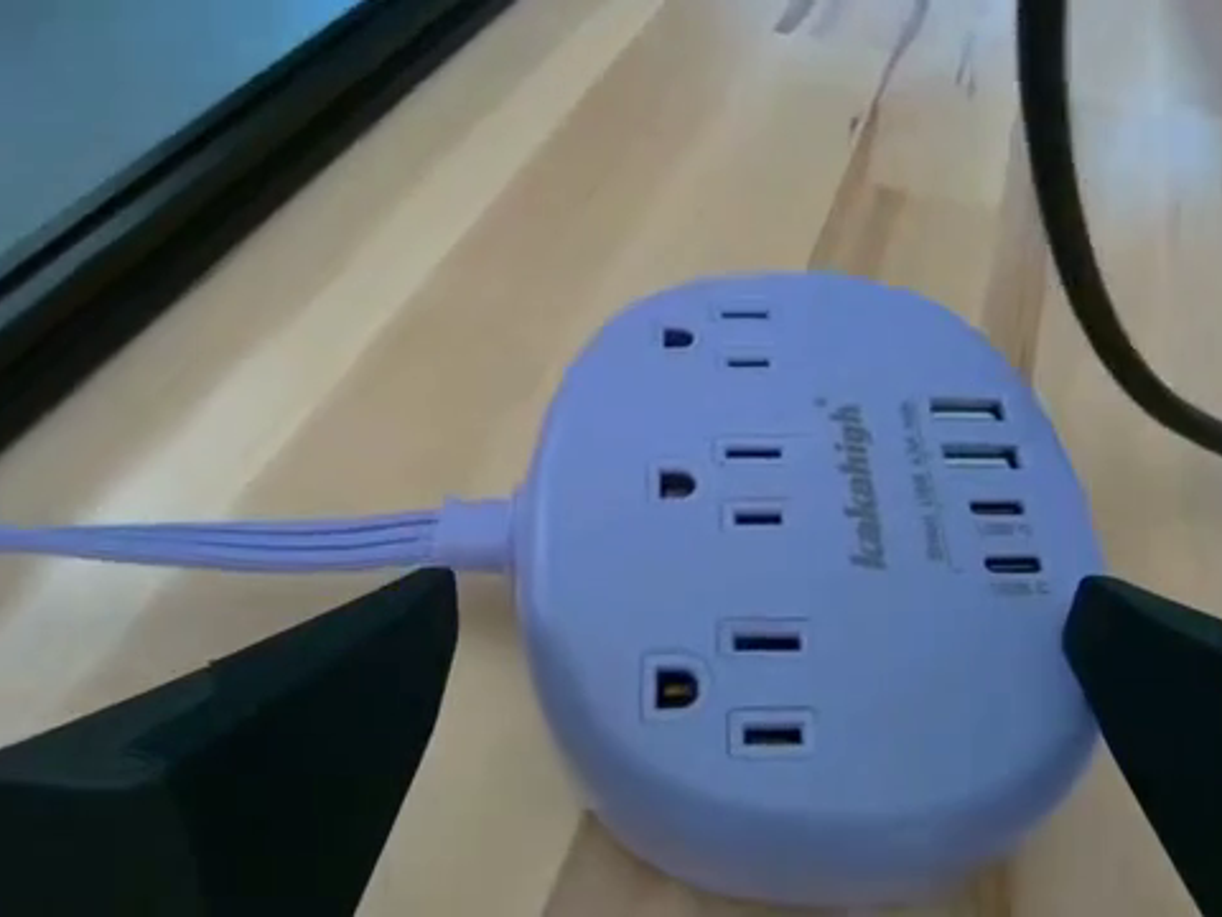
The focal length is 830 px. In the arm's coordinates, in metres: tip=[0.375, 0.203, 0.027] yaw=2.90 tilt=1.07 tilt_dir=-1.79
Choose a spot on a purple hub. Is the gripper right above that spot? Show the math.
Purple hub: pixel (800, 574)
Spot straight below the gripper: (766, 621)
Offset right in the picture: about 0.005 m
Offset up in the picture: about 0.008 m
Picture right, in the arm's axes = (cos(yaw), sin(yaw)) = (cos(2.90), sin(2.90)) = (-0.971, 0.239)
Picture up, in the arm's axes = (-sin(yaw), cos(yaw)) = (-0.239, -0.971)
Move = offset right * picture right + offset up * picture up = 0.005 * (-0.971, 0.239) + 0.008 * (-0.239, -0.971) = (-0.007, -0.007) m
Target = tip + move = (0.375, 0.203) + (-0.007, -0.007) = (0.368, 0.196) m
Length of the move = sqrt((-0.007)^2 + (-0.007)^2) = 0.010 m
Lined up (within 0.02 m)? 0.010 < 0.02, so yes
